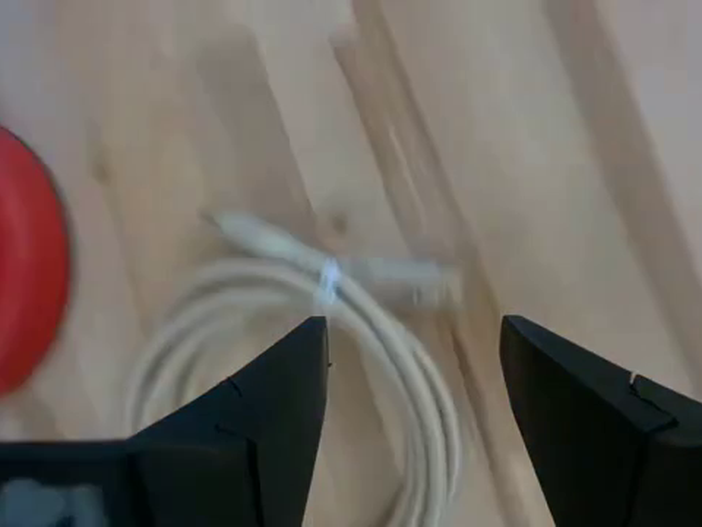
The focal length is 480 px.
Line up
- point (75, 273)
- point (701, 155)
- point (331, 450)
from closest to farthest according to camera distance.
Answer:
point (701, 155) → point (331, 450) → point (75, 273)

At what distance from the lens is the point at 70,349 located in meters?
0.235

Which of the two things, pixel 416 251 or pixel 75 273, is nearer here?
pixel 416 251

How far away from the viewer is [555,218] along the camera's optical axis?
175 mm

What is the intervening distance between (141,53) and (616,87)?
8.06 inches

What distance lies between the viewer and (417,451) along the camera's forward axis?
0.178 meters

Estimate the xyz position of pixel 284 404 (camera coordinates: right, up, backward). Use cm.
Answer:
(-1.0, -2.1, -7.0)

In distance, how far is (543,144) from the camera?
0.577ft

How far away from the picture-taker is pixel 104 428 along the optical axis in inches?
9.01

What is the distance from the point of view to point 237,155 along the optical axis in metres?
0.210

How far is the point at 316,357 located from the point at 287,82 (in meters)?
0.149

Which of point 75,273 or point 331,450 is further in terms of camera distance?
point 75,273

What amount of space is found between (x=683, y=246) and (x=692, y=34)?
7.7cm

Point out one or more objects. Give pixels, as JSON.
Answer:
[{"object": "coiled white USB cable", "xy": [354, 344]}]

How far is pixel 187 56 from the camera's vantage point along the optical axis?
217 mm

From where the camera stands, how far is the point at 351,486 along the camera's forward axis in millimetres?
194

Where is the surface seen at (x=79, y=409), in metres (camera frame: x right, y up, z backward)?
(-0.128, -0.069, -0.233)
